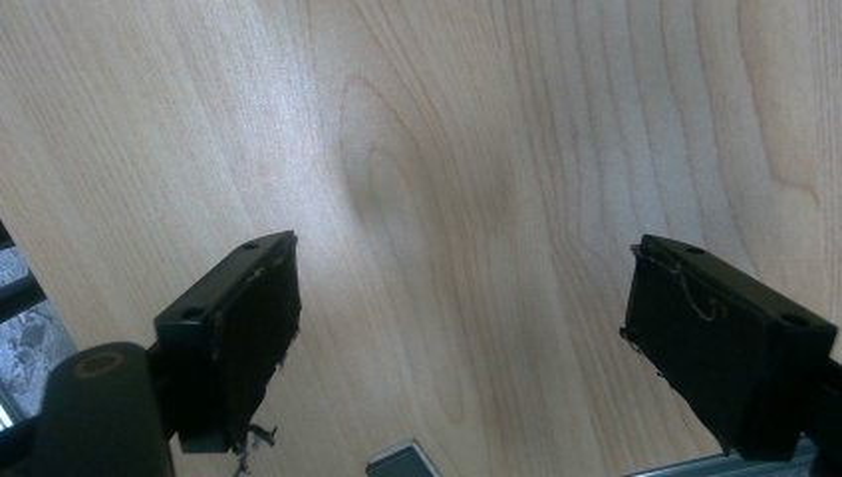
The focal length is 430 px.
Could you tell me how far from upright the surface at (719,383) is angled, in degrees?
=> 3
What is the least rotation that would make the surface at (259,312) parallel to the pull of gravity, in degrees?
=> 5
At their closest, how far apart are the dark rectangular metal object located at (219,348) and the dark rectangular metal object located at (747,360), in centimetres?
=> 8.6
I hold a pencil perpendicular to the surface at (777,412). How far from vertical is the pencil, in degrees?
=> 5
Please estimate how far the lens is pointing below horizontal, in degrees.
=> 74
